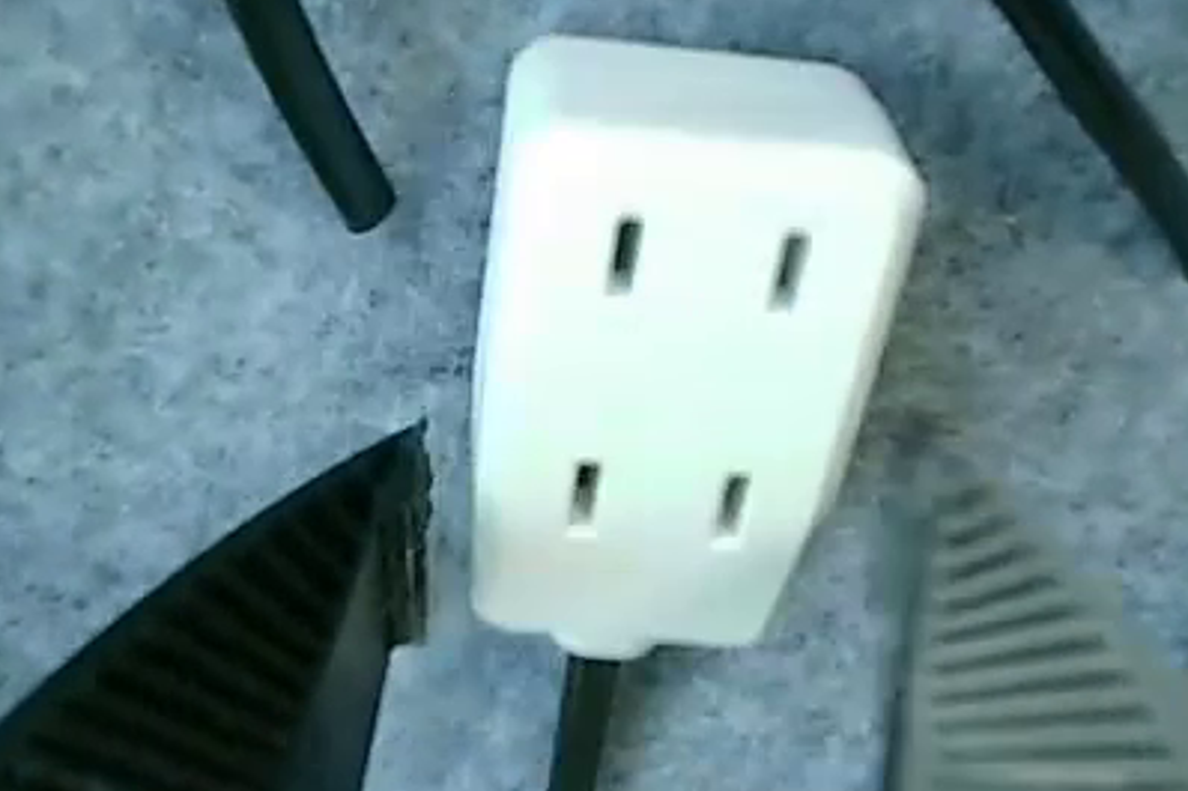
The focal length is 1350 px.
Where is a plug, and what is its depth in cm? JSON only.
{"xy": [702, 228], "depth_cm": 10.5}
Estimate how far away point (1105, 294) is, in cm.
12.9
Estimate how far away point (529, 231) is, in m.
0.106
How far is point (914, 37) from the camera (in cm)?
11.9
